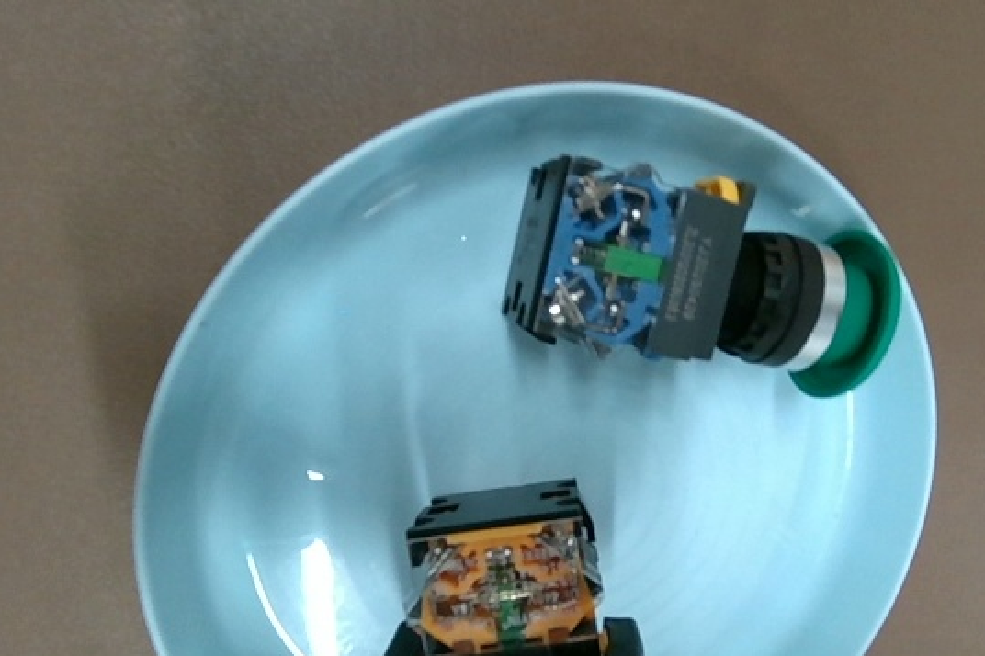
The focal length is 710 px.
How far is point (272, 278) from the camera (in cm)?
13.4
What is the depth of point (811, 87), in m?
0.168
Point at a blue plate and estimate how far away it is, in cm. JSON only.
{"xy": [350, 381], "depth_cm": 15.2}
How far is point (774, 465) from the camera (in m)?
0.191
